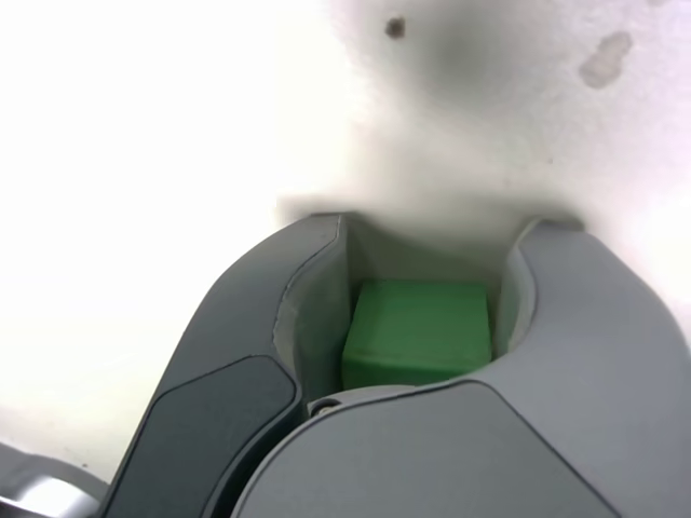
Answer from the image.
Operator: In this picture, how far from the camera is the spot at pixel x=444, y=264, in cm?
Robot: The depth is 13.7 cm.
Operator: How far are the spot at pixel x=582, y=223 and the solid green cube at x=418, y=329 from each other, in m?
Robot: About 0.055 m, straight-line.
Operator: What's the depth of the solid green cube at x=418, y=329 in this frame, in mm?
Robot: Somewhere near 120 mm.
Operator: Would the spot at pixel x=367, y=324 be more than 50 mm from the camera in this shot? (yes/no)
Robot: yes
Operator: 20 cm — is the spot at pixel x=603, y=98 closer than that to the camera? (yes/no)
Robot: yes
